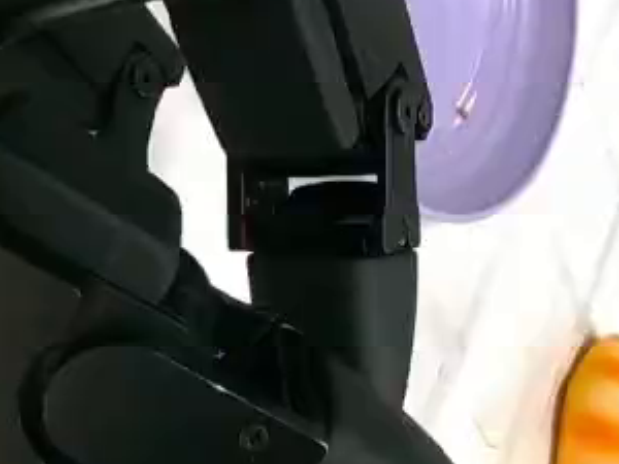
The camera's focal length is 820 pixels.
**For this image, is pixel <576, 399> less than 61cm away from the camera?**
yes

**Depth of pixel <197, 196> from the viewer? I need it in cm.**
20.7cm

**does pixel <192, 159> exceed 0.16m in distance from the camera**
yes

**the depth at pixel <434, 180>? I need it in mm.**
265mm

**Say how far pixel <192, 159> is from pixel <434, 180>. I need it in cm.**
9.2cm

